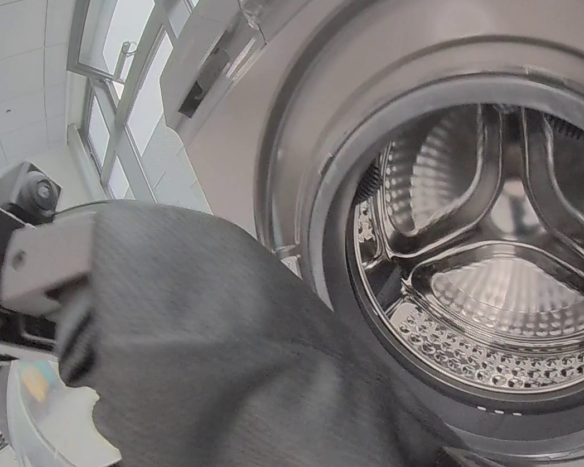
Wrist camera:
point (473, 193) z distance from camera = 40.4 centimetres
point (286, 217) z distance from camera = 30.4 centimetres
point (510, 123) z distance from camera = 34.2 centimetres
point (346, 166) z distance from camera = 22.5 centimetres
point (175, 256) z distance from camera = 6.9 centimetres
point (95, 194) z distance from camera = 333.5 centimetres
